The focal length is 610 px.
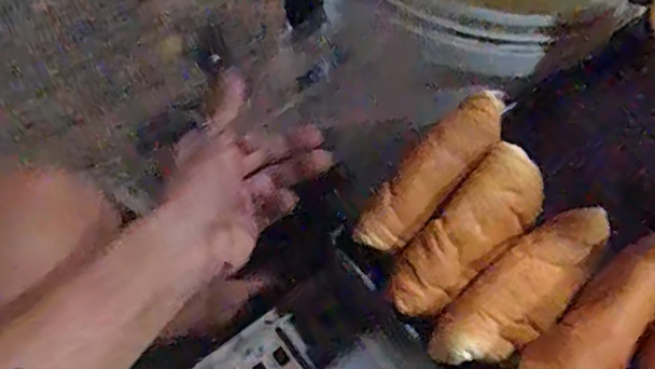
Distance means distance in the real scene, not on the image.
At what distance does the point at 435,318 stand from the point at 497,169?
0.382 ft

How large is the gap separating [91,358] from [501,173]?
0.30 m

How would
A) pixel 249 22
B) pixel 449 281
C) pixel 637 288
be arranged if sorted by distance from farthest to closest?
pixel 249 22 → pixel 449 281 → pixel 637 288

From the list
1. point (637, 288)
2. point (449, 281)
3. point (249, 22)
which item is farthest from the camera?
point (249, 22)

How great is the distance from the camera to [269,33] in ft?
1.76

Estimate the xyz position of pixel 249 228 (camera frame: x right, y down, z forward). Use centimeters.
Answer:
(-5.0, 2.8, 38.7)

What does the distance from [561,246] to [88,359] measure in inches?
12.41

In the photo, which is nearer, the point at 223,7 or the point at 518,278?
the point at 518,278

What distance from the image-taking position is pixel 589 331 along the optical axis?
1.247ft

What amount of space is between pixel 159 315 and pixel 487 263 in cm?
24.0

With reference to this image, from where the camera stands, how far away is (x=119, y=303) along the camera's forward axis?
306 millimetres

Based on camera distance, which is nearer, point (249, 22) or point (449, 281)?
point (449, 281)

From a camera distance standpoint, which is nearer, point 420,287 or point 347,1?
point 420,287

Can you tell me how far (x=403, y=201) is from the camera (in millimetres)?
456

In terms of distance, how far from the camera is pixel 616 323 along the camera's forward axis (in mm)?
379

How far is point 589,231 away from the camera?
0.43 meters

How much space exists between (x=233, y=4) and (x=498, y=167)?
23.7 cm

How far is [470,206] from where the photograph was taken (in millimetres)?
442

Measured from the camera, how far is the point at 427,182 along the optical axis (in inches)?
18.04

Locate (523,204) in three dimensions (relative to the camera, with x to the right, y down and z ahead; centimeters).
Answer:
(14.5, 1.5, 45.2)

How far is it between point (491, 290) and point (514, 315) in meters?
0.02

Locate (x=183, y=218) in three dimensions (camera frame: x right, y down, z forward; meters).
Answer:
(-0.078, 0.018, 0.329)

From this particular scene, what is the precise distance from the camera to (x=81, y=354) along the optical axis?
0.30 meters
